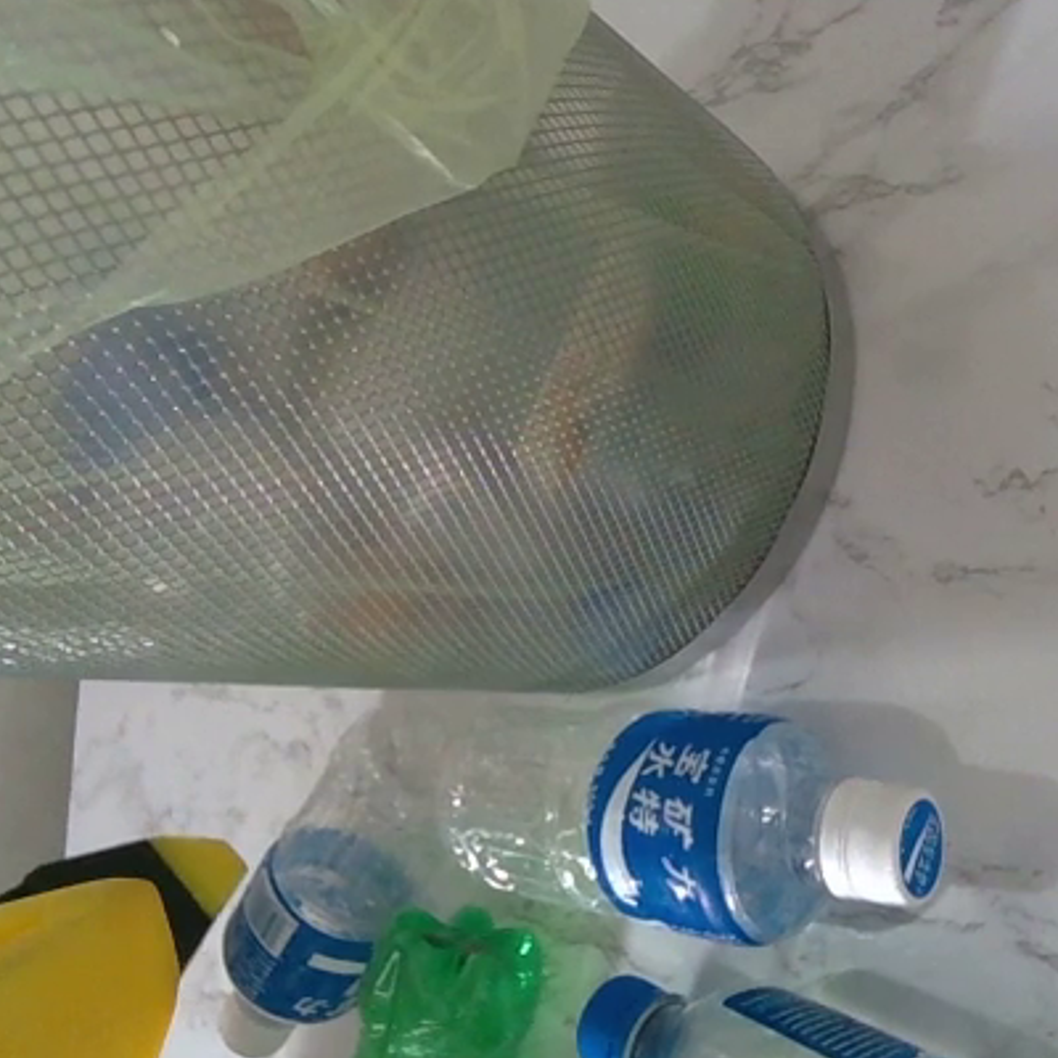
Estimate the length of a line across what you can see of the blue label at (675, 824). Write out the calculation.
Physical size ≈ 5.6 cm
Edges: (665, 921), (688, 714)
Size in pixels = √((688 − 665)² + (921 − 714)²) = 208 px
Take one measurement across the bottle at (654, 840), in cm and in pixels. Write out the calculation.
Physical size ≈ 5.7 cm
Edges: (650, 919), (663, 713)
Size in pixels = √((663 − 650)² + (919 − 713)²) = 206 px
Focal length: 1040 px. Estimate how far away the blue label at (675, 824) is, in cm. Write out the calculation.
Depth = focal length × physical size / size in pixels = 1040 × 5.6 / 208 = 28.0 cm
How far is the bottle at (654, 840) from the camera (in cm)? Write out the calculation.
Depth = focal length × physical size / size in pixels = 1040 × 5.7 / 206 = 28.8 cm
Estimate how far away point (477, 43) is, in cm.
20.1
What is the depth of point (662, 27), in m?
0.436
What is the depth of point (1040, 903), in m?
0.271
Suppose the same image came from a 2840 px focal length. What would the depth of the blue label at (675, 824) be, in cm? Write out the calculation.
Depth = focal length × physical size / size in pixels = 2840 × 5.6 / 208 = 76.5 cm
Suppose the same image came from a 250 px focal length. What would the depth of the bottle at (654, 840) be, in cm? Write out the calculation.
Depth = focal length × physical size / size in pixels = 250 × 5.7 / 206 = 6.9 cm
